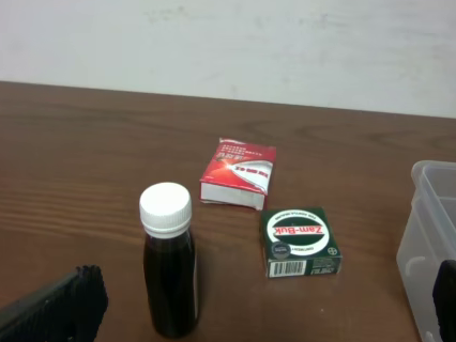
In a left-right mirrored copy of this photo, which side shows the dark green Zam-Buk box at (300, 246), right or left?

left

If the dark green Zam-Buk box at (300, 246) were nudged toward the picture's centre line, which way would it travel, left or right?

left

